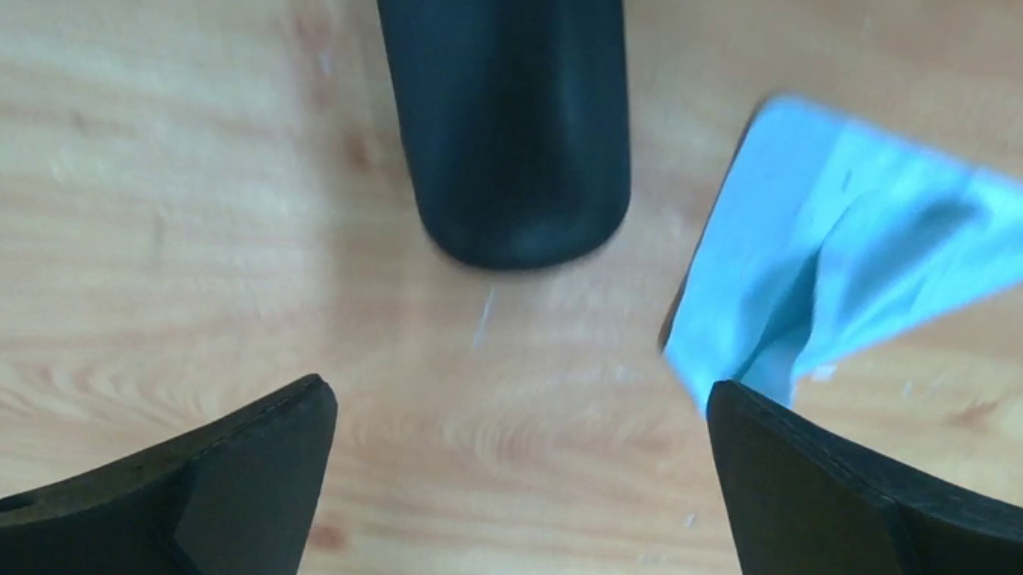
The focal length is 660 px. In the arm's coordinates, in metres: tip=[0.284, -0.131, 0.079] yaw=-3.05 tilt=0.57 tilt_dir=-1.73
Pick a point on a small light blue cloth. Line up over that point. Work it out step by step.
Small light blue cloth: at (870, 232)
Spot straight below the gripper: (487, 293)
Gap right in the picture: about 0.133 m
Gap up in the picture: about 0.020 m
Picture right, in the arm's axes = (cos(yaw), sin(yaw)) = (cos(-3.05), sin(-3.05)) = (-0.996, -0.091)
Picture up, in the arm's axes = (-sin(yaw), cos(yaw)) = (0.091, -0.996)
Move = gap right * picture right + gap up * picture up = 0.133 * (-0.996, -0.091) + 0.020 * (0.091, -0.996) = (-0.131, -0.032) m
New position = tip + move = (0.284, -0.131) + (-0.131, -0.032) = (0.153, -0.163) m
Length of the move = sqrt((-0.131)^2 + (-0.032)^2) = 0.135 m
Lined up before moving (within 0.02 m)? 0.135 >= 0.02, so no
